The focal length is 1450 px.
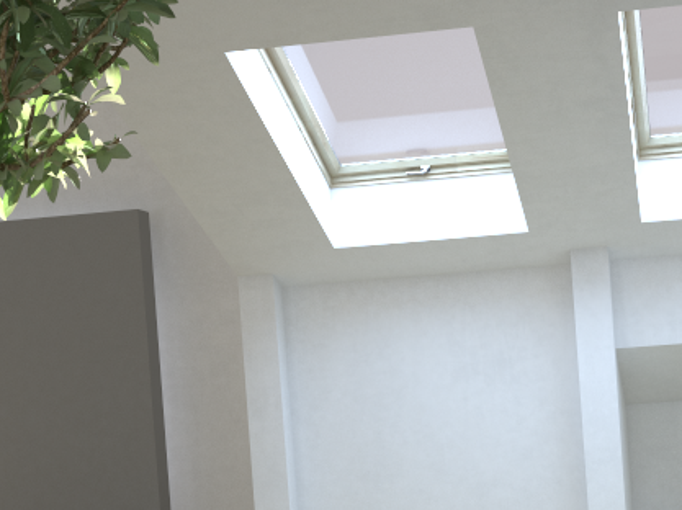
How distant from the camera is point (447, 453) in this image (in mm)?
8012

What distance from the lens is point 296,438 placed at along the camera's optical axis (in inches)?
324

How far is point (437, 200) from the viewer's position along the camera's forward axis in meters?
7.73

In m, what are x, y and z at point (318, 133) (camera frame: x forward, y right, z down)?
(7.49, -0.11, -0.61)

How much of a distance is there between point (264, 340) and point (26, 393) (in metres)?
1.87

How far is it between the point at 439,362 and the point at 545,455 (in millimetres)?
788

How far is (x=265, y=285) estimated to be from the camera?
8.15 metres

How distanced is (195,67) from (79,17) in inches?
175

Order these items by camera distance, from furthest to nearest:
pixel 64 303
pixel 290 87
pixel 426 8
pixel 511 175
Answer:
pixel 64 303, pixel 511 175, pixel 290 87, pixel 426 8

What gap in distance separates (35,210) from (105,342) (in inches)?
42.7

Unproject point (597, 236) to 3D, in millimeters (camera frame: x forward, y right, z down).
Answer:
(7626, 1356, -102)

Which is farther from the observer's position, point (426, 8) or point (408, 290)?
point (408, 290)

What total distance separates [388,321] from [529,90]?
6.97ft

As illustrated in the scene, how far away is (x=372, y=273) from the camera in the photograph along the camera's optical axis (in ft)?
26.6

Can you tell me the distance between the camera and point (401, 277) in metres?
8.14

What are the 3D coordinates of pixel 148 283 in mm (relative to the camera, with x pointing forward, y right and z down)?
(9134, -1177, 186)

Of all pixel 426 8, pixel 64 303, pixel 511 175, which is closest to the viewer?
pixel 426 8

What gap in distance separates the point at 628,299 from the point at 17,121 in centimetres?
627

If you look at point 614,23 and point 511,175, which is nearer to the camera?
point 614,23

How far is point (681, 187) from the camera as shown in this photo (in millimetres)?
7443

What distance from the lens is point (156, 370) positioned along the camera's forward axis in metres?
9.11

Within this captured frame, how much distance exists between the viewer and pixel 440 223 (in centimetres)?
772
